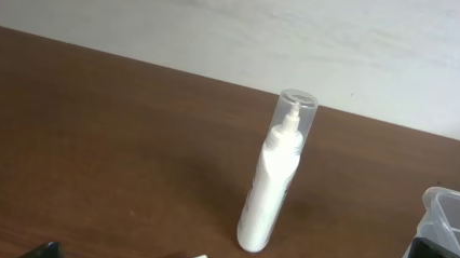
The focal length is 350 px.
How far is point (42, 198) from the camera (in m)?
0.312
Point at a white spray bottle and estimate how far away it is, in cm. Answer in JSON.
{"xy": [297, 105], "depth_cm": 25.6}
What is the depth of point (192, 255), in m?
0.296
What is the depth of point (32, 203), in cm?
30.5
